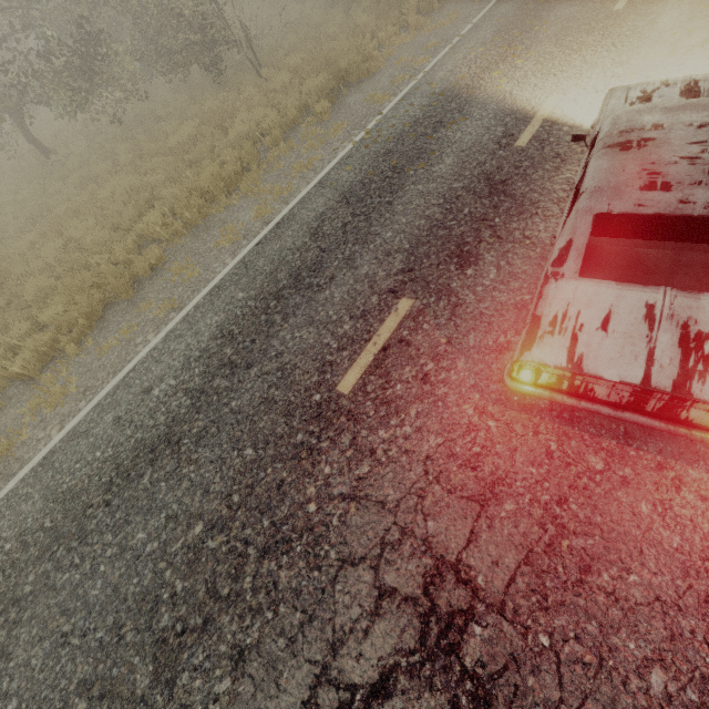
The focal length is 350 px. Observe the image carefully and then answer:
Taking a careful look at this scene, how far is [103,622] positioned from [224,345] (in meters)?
3.28

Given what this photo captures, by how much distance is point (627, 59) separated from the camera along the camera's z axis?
20.4 feet

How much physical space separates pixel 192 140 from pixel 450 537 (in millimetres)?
13230

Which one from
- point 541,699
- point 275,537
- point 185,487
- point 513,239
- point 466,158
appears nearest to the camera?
point 541,699

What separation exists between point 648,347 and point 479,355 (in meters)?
1.52

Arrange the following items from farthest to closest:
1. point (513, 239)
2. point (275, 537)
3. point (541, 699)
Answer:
point (513, 239) > point (275, 537) > point (541, 699)

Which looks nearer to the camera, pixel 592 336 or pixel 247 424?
pixel 592 336

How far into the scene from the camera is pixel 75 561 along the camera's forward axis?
388cm

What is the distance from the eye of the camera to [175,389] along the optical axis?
4977 mm

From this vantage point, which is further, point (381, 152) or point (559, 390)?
point (381, 152)

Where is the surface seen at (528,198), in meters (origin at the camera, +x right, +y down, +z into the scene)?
(2.44, -2.18, 4.96)

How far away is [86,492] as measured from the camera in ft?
14.5

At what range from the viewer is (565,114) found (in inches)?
229

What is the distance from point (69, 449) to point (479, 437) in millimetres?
5489

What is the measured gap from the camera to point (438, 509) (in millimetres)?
3113

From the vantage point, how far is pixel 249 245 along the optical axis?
21.9 ft

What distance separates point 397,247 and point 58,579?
18.7 feet

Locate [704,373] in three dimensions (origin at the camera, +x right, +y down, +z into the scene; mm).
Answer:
(2288, 127, 2320)

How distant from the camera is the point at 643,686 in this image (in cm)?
226

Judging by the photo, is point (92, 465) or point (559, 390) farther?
point (92, 465)

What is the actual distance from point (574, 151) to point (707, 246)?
2973 mm

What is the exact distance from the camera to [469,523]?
299cm

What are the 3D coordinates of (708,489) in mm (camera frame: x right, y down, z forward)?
(2707, 1029, 2711)
